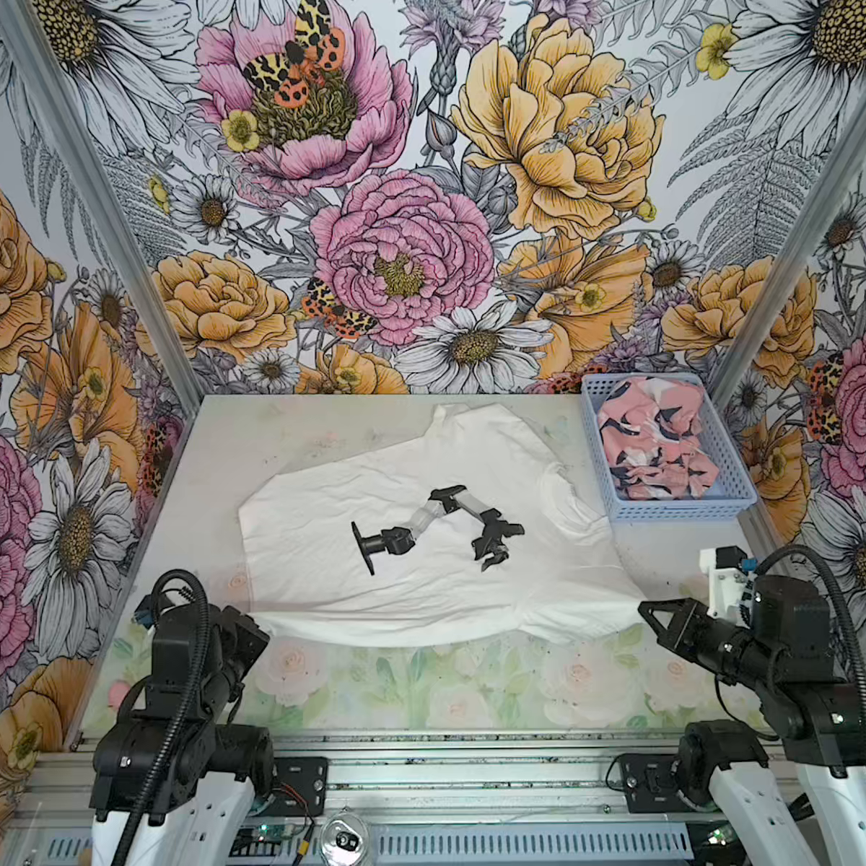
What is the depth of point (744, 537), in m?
1.02
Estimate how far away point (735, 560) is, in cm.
65.8
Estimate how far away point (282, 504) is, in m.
1.05
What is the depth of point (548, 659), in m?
0.88
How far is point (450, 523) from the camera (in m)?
1.01
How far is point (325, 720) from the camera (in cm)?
81.5
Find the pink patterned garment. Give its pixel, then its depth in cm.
(650, 426), 111.2 cm
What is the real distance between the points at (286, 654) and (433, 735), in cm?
25.8
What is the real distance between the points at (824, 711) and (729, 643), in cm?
12.3
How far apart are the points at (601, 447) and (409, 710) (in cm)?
58.2
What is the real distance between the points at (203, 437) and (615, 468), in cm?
84.5
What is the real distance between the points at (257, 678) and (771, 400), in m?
1.08
